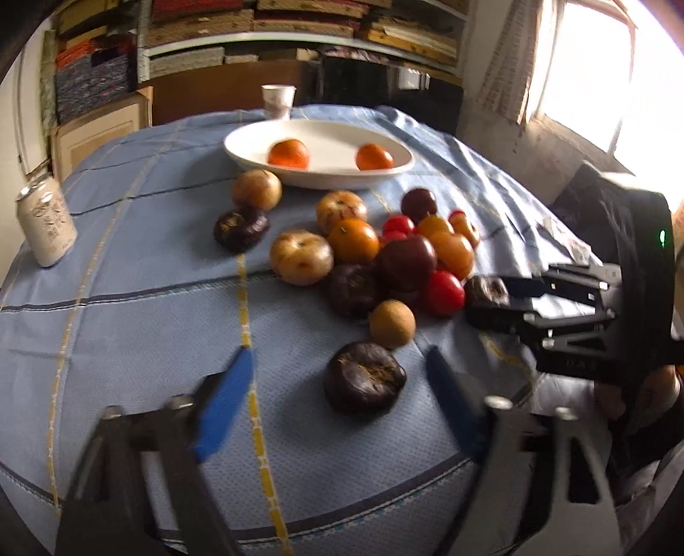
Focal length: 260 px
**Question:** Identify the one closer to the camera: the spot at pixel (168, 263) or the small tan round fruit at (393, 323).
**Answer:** That's the small tan round fruit at (393, 323).

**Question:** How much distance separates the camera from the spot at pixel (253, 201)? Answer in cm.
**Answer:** Around 21.2 cm.

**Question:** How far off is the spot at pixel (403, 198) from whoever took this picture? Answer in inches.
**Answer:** 10.2 in, roughly.

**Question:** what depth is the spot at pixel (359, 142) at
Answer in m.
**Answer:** Its depth is about 0.399 m.

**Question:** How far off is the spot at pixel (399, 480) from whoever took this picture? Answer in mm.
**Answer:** Somewhere near 93 mm.

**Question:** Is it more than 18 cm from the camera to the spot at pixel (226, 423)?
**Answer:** no

